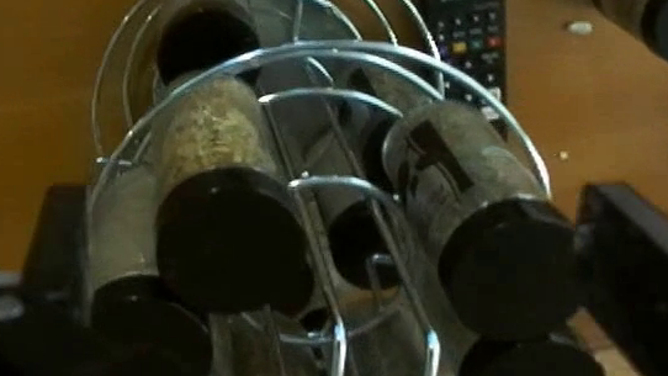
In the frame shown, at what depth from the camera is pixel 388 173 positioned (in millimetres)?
346

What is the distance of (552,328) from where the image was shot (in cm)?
29.7

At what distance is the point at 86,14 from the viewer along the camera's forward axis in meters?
0.45

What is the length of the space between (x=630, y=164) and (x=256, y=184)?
348 millimetres

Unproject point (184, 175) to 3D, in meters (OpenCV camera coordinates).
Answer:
(-0.045, -0.004, 0.270)

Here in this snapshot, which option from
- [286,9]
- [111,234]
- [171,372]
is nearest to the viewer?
[171,372]

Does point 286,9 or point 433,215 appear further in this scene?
point 286,9

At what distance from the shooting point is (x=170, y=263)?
0.26 metres

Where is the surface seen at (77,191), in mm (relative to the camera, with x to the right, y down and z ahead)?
(-43, 1, 149)

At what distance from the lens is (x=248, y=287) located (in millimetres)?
268

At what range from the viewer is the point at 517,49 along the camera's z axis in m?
0.51

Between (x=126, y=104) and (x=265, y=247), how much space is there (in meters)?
0.23

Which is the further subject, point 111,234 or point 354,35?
point 354,35

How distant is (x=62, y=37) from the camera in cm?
44.9

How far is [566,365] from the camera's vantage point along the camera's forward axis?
30.5cm

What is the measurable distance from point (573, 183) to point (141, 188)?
31.7cm

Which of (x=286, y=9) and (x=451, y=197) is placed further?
(x=286, y=9)

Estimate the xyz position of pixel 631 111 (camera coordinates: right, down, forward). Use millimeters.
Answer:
(162, -44, 539)

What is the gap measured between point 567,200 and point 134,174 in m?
0.32

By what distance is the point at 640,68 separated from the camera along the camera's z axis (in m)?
0.53

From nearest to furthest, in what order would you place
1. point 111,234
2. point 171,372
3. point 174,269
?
point 171,372 → point 174,269 → point 111,234

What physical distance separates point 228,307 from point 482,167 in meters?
0.10

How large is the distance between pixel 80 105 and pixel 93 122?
0.01 m
